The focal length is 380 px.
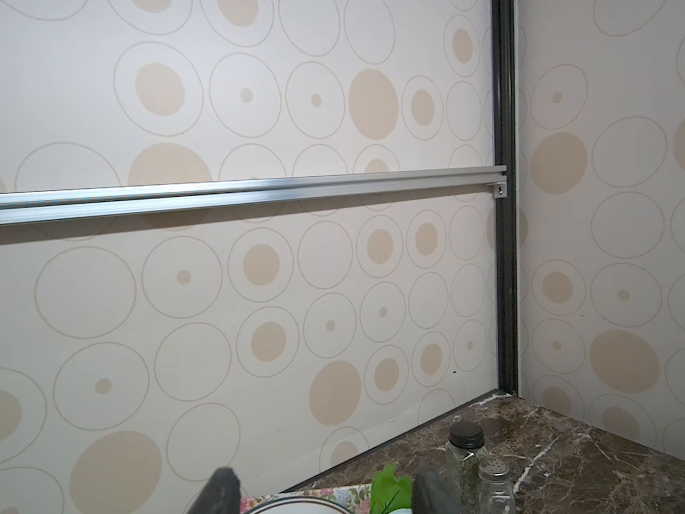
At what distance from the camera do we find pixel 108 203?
426mm

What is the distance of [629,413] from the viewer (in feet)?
2.277

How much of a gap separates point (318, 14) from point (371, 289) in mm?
417

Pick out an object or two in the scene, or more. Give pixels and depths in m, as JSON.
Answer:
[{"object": "plate", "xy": [289, 513], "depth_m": 0.484}]

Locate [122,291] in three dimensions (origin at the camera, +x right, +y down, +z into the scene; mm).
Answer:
(-277, 41, 465)

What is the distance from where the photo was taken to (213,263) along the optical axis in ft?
1.728

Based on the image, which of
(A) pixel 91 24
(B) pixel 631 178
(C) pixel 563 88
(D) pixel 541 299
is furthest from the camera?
(D) pixel 541 299

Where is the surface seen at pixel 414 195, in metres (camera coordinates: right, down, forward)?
(0.130, -0.104, 0.718)

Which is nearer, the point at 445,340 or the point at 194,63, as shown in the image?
the point at 194,63

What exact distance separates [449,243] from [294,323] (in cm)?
36.0

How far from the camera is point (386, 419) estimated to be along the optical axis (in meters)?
0.710

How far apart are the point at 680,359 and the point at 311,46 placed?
73.6 cm

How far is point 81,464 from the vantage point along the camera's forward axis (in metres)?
0.446

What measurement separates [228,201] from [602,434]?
2.264 ft

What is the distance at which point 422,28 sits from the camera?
709mm

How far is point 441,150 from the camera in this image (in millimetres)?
750

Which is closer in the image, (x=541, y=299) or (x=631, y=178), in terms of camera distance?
(x=631, y=178)

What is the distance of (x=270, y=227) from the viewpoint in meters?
0.570
